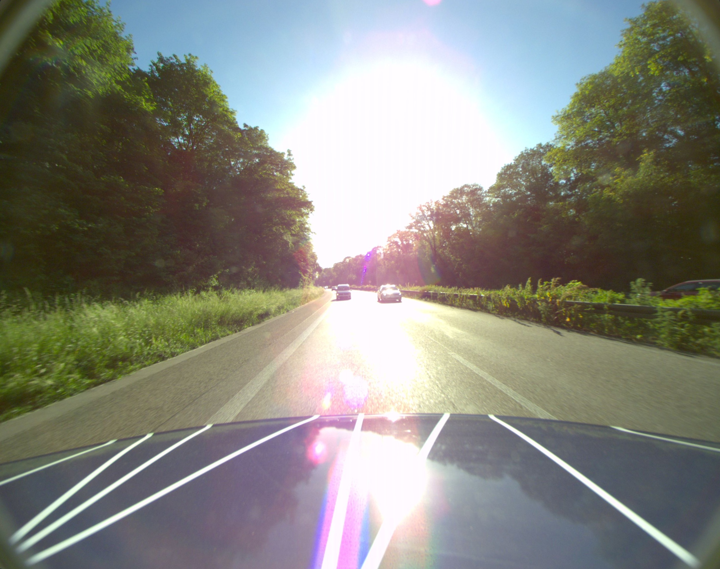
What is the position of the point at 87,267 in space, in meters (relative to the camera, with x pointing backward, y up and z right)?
(-9.16, 0.71, -9.92)

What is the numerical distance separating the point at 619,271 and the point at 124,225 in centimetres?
3555

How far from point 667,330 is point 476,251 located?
148 ft

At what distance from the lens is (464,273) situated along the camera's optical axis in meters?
50.7

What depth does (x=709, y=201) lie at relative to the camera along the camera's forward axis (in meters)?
16.7

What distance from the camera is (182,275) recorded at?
12.8 meters

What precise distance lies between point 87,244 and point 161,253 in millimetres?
2866

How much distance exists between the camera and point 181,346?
6.83 metres

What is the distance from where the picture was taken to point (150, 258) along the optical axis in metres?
11.0

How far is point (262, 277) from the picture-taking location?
25.8 metres

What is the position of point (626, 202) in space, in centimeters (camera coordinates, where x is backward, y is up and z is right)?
(-1990, 663, 2087)

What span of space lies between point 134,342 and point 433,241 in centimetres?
7544

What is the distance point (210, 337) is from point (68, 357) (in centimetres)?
372

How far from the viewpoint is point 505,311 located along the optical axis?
10.6 m

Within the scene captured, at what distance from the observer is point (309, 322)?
1198 centimetres

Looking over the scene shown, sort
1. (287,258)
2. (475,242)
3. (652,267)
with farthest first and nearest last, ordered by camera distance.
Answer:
(475,242)
(287,258)
(652,267)

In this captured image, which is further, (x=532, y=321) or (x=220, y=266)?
(x=220, y=266)

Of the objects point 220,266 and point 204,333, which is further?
point 220,266

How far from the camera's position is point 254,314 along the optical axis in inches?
457

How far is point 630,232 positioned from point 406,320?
21306 millimetres

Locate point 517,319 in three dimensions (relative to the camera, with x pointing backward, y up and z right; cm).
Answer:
(-983, -127, 606)

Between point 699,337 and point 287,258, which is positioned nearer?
point 699,337

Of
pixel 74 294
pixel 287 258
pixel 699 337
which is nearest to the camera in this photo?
pixel 699 337
